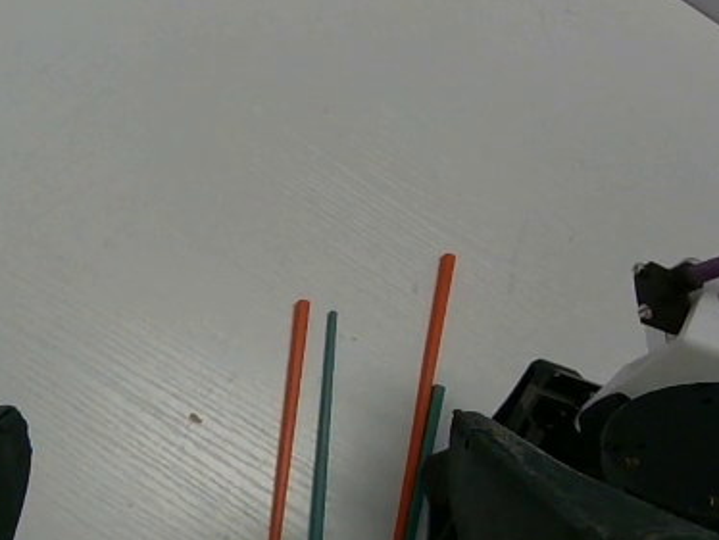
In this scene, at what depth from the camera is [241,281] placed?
1.365 feet

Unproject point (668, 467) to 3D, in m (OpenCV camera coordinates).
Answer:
(0.075, 0.049, 0.191)

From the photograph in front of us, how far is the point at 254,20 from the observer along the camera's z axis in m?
0.492

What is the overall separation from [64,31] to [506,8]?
31.1cm

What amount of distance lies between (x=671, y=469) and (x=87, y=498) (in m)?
0.264

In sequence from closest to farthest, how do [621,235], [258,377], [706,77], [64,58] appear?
[258,377] < [64,58] < [621,235] < [706,77]

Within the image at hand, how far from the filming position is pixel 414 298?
0.451 metres

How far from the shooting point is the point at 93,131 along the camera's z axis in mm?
421

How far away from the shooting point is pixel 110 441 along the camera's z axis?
35.7 cm

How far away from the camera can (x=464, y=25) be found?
553 mm

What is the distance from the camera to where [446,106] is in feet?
1.700

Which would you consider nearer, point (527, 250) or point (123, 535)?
point (123, 535)

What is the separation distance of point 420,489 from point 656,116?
1.113 feet

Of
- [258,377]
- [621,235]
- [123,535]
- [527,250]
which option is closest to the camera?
[123,535]

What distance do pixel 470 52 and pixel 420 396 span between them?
9.93 inches

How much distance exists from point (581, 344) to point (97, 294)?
290 mm

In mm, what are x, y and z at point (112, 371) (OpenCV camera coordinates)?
(-126, 52, 372)

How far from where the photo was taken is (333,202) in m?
0.458

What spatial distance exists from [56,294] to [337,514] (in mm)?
185

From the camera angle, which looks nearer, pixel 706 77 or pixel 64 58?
pixel 64 58

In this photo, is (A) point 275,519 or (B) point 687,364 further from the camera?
(A) point 275,519

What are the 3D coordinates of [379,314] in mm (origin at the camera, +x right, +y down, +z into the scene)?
(11, 26, 438)

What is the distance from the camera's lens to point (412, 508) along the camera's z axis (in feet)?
1.307
